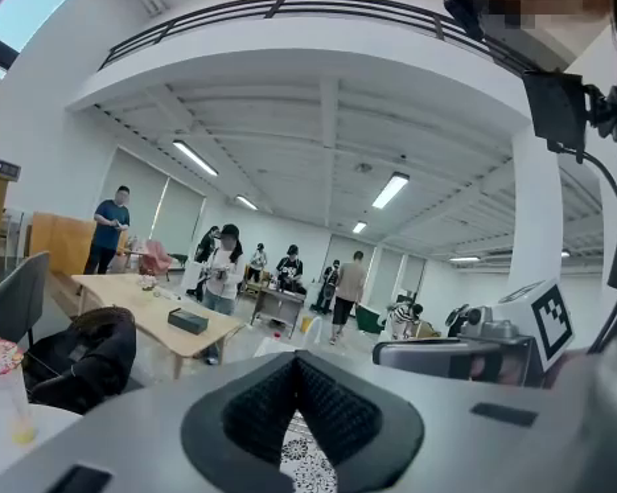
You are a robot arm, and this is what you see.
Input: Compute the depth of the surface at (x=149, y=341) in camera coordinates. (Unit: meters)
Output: I'd say 1.700m.
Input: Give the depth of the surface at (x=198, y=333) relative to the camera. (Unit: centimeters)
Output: The camera is 111.8cm from the surface at (x=198, y=333).
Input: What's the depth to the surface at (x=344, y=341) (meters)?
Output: 3.761m.
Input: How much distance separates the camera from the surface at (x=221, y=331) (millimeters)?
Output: I'd say 1271mm.
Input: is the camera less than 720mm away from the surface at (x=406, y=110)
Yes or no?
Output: no
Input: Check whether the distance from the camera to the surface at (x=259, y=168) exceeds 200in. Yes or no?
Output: no
